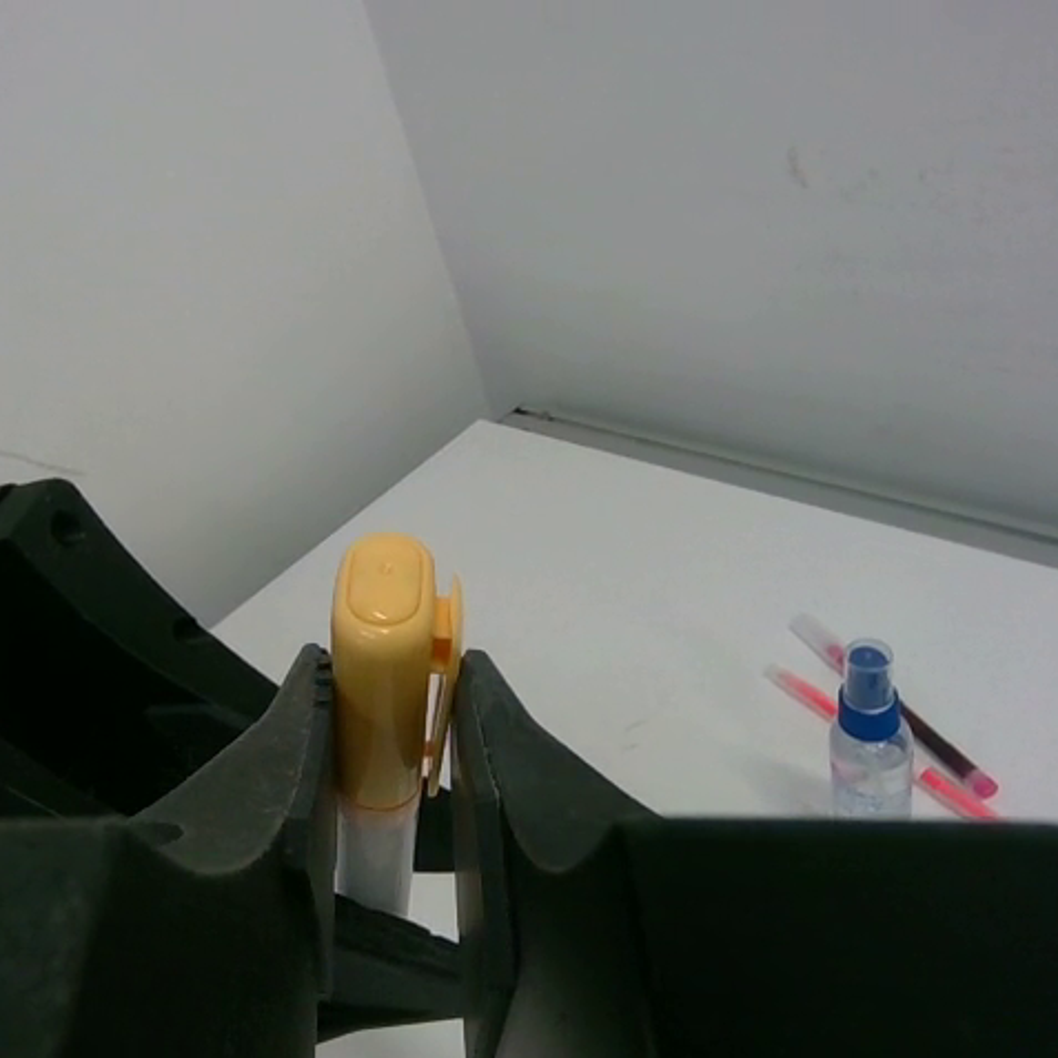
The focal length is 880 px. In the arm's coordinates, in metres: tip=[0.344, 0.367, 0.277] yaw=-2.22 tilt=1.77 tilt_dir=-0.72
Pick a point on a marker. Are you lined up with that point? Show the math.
Marker: at (395, 633)
Going straight down, the gripper lands: below the picture
Gap right in the picture ≈ 0.009 m
Gap up in the picture ≈ -0.021 m (as if seen from straight overhead; perspective puts the point's pixel above the landing spot)
Picture right, in the arm's axes = (cos(yaw), sin(yaw)) = (cos(-2.22), sin(-2.22)) = (-0.605, -0.797)
Picture up, in the arm's axes = (-sin(yaw), cos(yaw)) = (0.797, -0.605)
Move = gap right * picture right + gap up * picture up = 0.009 * (-0.605, -0.797) + (-0.021) * (0.797, -0.605) = (-0.022, 0.006) m
Target = tip + move = (0.344, 0.367) + (-0.022, 0.006) = (0.322, 0.373) m
Length of the move = sqrt((-0.022)^2 + 0.006^2) = 0.023 m
Lined up (within 0.02 m)? 0.023 >= 0.02, so no
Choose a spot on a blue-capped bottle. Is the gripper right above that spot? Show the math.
Blue-capped bottle: at (870, 744)
Going straight down, the gripper lands: below the picture
Gap right in the picture ≈ 0.124 m
Gap up in the picture ≈ 0.121 m
Picture right, in the arm's axes = (cos(yaw), sin(yaw)) = (cos(-2.22), sin(-2.22)) = (-0.605, -0.797)
Picture up, in the arm's axes = (-sin(yaw), cos(yaw)) = (0.797, -0.605)
Move = gap right * picture right + gap up * picture up = 0.124 * (-0.605, -0.797) + 0.121 * (0.797, -0.605) = (0.021, -0.172) m
Target = tip + move = (0.344, 0.367) + (0.021, -0.172) = (0.365, 0.195) m
Length of the move = sqrt(0.021^2 + (-0.172)^2) = 0.173 m
Lined up (within 0.02 m)? 0.173 >= 0.02, so no
